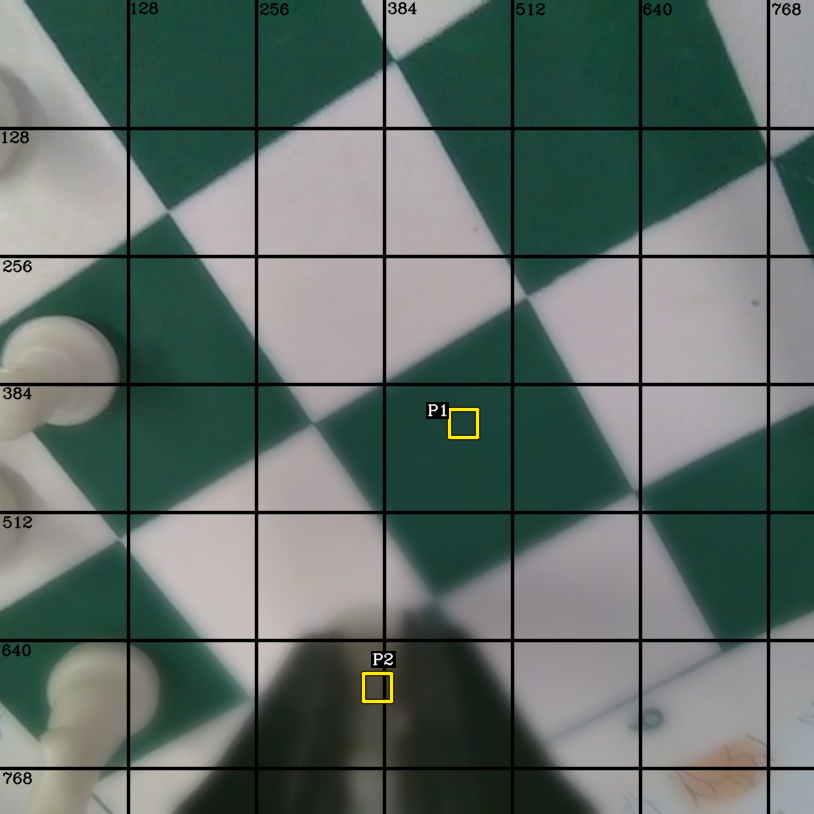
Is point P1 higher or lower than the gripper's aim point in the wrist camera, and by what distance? up: 2.2 centimeters
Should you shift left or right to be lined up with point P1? right
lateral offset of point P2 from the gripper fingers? left: 0.1 centimeters
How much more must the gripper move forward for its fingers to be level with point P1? 3.0 centimeters
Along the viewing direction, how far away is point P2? 9.1 centimeters
